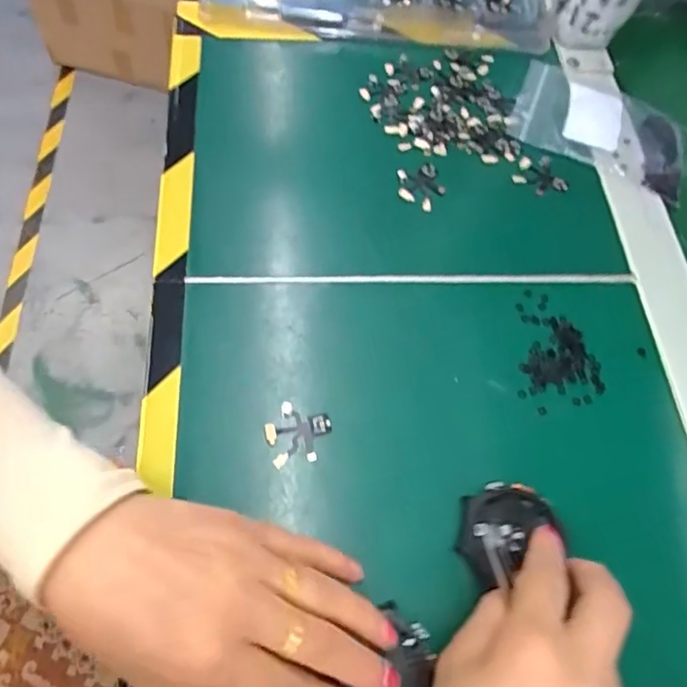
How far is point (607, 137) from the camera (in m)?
0.408
